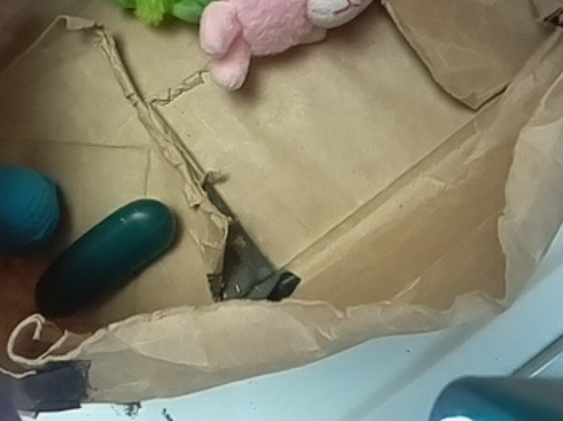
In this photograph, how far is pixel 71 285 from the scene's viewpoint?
219 millimetres

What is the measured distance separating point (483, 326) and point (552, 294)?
0.032m

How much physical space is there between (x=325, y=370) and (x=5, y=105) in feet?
0.625

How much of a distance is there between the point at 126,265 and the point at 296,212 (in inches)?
3.04

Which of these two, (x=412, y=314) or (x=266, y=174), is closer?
(x=412, y=314)

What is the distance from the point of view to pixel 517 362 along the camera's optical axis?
232mm

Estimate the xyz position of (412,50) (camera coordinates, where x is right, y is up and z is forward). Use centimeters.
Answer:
(5.6, 6.8, 23.6)

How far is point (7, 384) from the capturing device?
0.113m

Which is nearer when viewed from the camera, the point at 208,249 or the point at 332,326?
the point at 332,326

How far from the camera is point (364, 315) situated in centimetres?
10.7

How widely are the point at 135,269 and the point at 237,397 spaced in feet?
0.243

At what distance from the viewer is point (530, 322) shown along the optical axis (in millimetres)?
232

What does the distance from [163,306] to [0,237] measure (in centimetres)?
7.6

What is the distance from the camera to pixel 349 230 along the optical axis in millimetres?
233

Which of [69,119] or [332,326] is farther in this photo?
[69,119]

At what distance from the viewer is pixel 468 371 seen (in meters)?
0.232

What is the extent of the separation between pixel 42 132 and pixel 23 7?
0.059 metres

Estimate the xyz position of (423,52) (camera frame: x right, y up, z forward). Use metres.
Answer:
(0.059, 0.065, 0.229)

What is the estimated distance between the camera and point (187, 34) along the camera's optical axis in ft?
0.781

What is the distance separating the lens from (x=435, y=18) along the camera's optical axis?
0.234m

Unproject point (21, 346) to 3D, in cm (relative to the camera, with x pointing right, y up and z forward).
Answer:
(-6.0, -3.1, 11.5)
